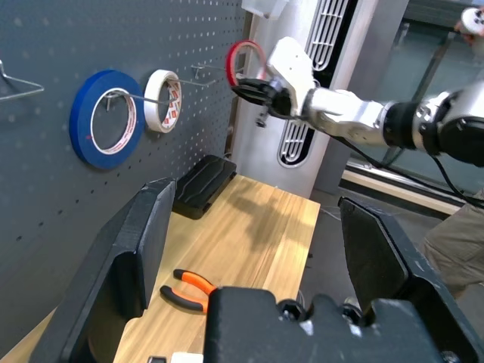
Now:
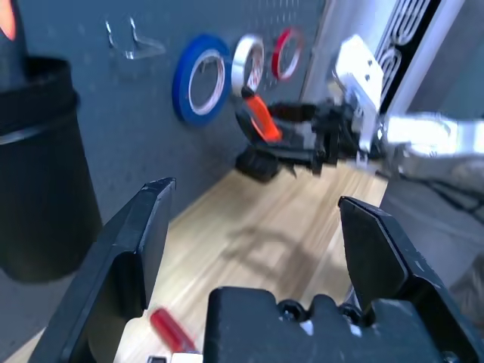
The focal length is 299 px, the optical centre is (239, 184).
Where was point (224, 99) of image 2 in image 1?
[139, 135]
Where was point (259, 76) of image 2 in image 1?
[178, 107]
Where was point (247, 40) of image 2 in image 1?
[159, 72]
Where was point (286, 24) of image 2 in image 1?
[204, 54]
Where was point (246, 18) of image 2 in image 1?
[157, 50]
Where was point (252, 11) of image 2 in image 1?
[163, 43]
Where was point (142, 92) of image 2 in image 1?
[26, 137]
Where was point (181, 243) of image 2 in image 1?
hidden
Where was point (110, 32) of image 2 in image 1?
out of view
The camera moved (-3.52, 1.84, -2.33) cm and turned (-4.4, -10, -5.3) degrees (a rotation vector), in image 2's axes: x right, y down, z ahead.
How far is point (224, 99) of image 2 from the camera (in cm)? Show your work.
In image 1: (139, 135)
Lens distortion: small
With the camera's turn undone = (139, 135) rotated by (4.4, 10, 5.3) degrees = (199, 107)
Shift in x = 199 - 224 = -25 px
Pixels from centre = 199 - 239 = -40 px
Depth = (focal length * move right - pixels from centre * move ahead) / shift = (299 * (-3.52) - (-40) * (-2.33)) / (-25) = (-1052.48 - 93.2) / (-25) = -1145.68 / (-25) = 45.8 cm
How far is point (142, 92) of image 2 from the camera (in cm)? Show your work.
In image 1: (26, 137)
Lens distortion: small
With the camera's turn undone = (26, 137) rotated by (4.4, 10, 5.3) degrees = (99, 103)
Shift in x = 99 - 142 = -43 px
Pixels from centre = 99 - 239 = -140 px
Depth = (focal length * move right - pixels from centre * move ahead) / shift = (299 * (-3.52) - (-140) * (-2.33)) / (-43) = (-1052.48 - 326.2) / (-43) = -1378.68 / (-43) = 32.1 cm
